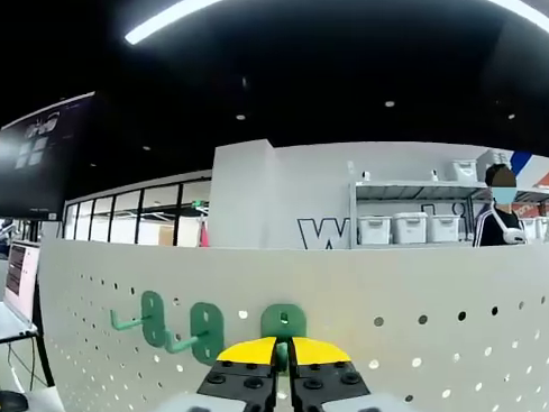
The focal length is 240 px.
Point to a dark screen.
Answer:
(37,158)

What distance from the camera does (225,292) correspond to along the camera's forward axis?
0.135m

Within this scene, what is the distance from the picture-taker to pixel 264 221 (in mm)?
2732

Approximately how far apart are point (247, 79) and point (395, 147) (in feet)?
6.180

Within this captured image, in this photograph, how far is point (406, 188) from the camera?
2049 mm

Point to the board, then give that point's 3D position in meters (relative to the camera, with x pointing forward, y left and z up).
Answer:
(447, 331), at (0.091, -0.096, -0.067)

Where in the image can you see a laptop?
(2, 311)

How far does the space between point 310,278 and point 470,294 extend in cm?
9.6

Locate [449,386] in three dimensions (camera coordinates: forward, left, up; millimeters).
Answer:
(80, -105, -104)

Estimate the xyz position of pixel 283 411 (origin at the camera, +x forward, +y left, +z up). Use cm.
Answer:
(10.6, -0.5, -12.6)

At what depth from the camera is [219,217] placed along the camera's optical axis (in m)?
2.864

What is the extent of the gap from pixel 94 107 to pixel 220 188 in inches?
81.96

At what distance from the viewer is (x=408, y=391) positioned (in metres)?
0.088

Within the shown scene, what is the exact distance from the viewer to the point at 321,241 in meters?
2.603

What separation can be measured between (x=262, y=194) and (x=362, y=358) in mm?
2708

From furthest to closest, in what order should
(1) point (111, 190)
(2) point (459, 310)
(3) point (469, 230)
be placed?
1. (1) point (111, 190)
2. (3) point (469, 230)
3. (2) point (459, 310)

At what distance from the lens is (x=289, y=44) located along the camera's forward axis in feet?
5.768

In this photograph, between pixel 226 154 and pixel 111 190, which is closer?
pixel 226 154

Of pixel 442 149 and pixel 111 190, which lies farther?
pixel 111 190

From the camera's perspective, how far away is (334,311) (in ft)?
0.374
